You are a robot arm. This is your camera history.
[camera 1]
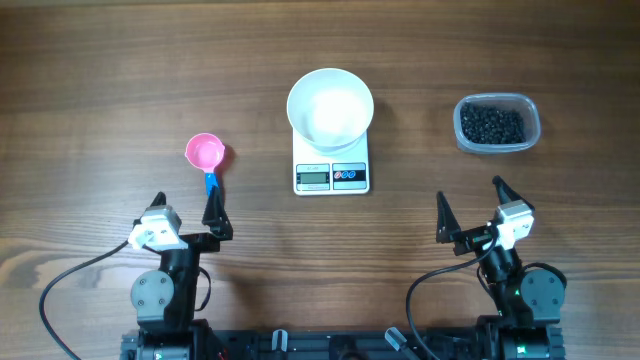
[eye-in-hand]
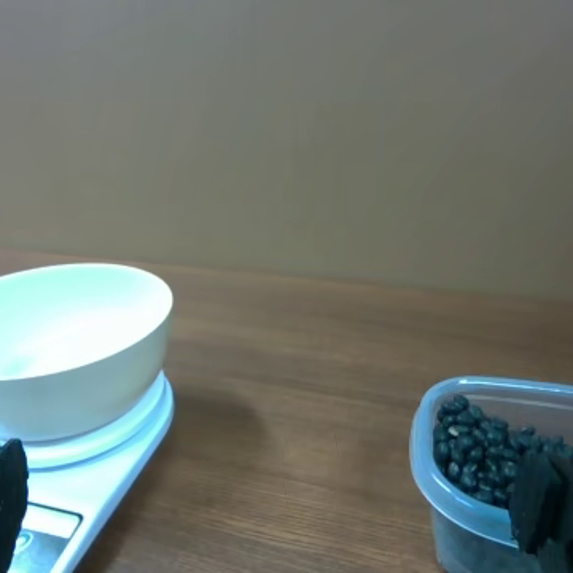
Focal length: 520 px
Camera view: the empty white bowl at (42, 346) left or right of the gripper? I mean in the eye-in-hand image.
left

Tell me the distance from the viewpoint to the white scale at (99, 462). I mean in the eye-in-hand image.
approx. 326 millimetres

